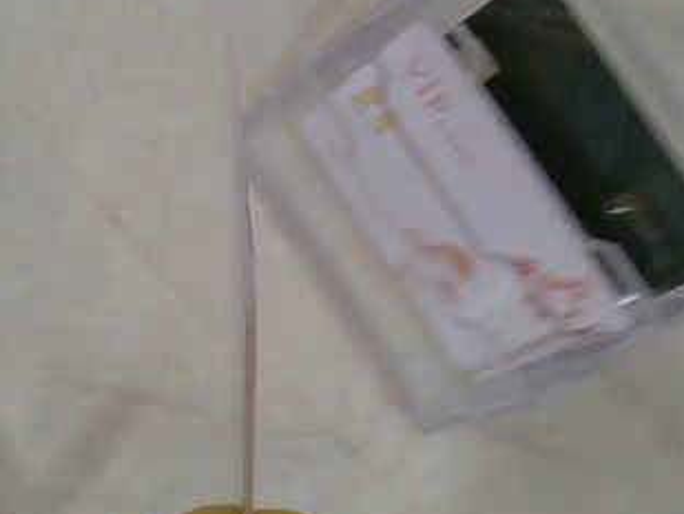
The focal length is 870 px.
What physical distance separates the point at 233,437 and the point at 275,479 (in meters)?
0.02

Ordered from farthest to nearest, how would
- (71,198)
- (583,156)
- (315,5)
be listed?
(315,5) → (71,198) → (583,156)

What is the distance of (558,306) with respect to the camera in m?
0.22

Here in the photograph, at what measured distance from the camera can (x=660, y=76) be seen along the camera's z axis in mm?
287

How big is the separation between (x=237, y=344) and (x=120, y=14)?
10.3cm

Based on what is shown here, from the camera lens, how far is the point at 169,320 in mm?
244

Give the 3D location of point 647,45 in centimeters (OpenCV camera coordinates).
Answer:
(9.6, -6.7, 28.8)

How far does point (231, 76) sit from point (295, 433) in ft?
0.35

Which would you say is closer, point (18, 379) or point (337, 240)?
point (18, 379)

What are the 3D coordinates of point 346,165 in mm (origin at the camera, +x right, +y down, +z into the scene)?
(1, -27, 252)

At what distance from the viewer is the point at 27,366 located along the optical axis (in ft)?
0.77

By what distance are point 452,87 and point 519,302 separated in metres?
0.06

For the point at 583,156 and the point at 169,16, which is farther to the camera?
the point at 169,16

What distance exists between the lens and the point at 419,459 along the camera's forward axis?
25.6 centimetres

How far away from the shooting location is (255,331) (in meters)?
0.25

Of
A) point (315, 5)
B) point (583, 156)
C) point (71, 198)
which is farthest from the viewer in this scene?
point (315, 5)

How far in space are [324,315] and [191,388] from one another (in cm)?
4.4

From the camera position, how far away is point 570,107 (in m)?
0.22

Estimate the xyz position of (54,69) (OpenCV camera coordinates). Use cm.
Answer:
(-8.4, -5.5, 24.5)

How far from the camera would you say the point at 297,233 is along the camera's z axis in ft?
0.84

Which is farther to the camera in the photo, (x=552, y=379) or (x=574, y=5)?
(x=552, y=379)

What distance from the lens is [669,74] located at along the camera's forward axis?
28.8 centimetres

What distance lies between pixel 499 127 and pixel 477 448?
0.318ft
